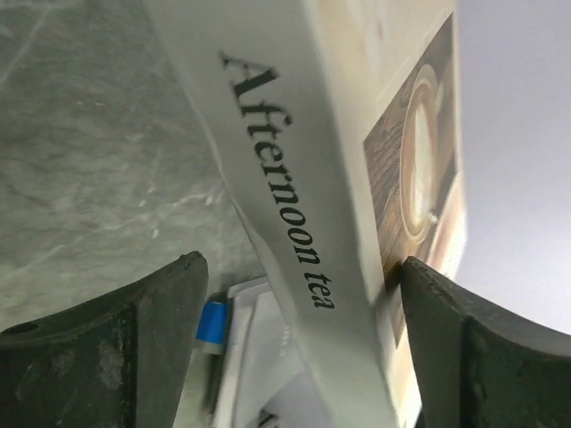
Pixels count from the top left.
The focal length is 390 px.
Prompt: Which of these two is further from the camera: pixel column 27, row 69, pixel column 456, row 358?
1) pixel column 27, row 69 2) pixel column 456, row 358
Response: 1)

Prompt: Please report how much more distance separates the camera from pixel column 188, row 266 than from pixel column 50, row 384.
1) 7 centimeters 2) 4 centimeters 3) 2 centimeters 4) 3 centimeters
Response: 1)

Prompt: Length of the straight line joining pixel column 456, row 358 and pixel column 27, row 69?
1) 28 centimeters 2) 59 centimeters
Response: 1)

